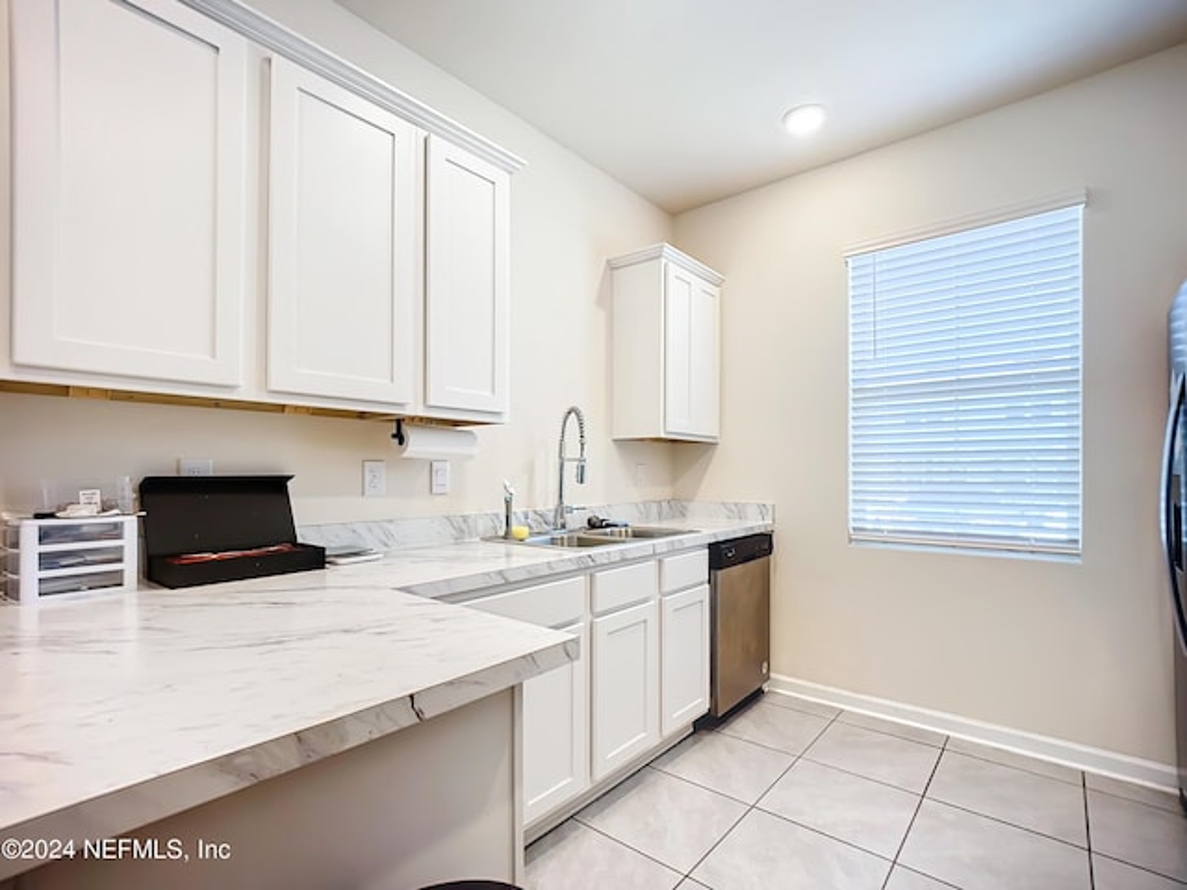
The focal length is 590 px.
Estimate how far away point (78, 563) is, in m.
1.303
